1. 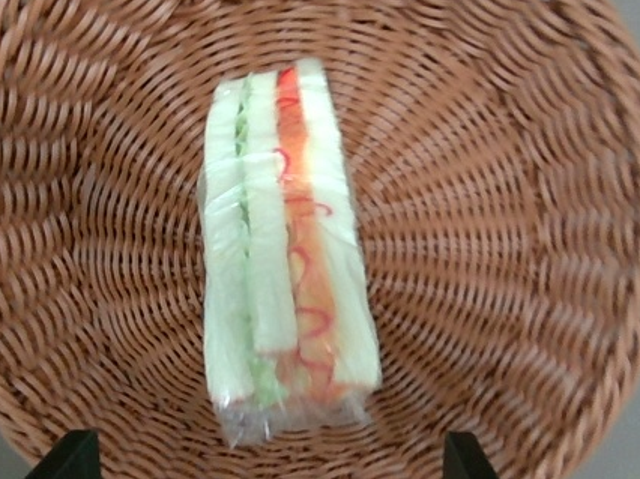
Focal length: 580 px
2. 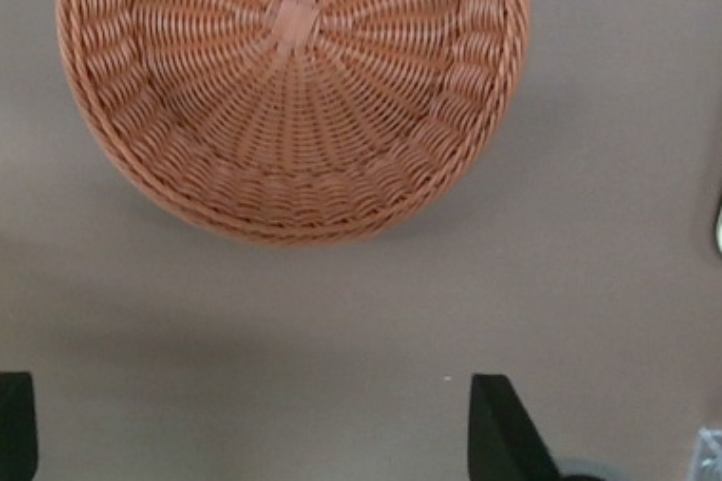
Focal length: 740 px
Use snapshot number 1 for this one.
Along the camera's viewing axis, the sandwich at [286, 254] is 16.7 centimeters out.
